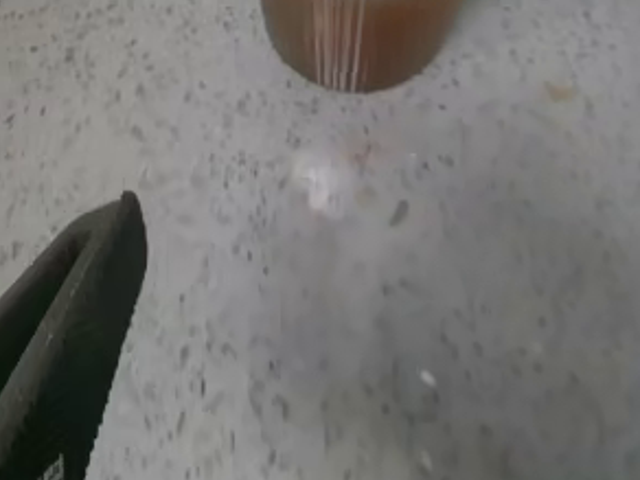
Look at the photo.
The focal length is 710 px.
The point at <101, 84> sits 269 mm from the camera.
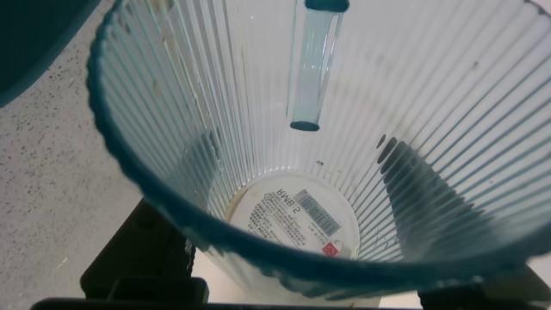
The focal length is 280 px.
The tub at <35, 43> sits 106 mm from the camera.
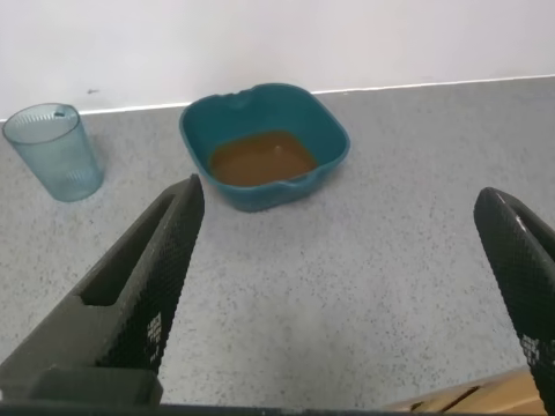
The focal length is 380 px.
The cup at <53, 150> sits 472 mm from the camera.
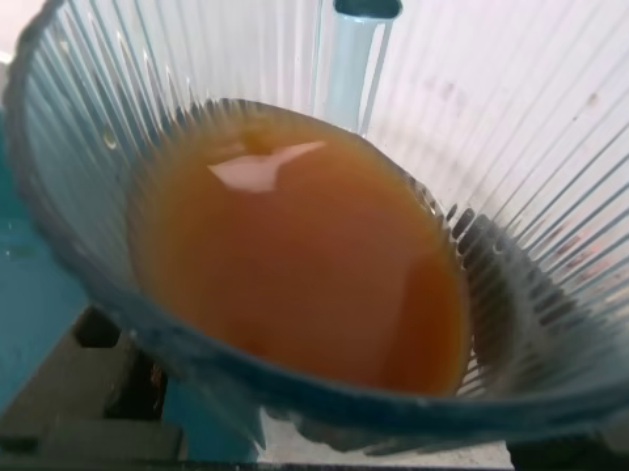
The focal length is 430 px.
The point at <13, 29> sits 265 mm from the camera.
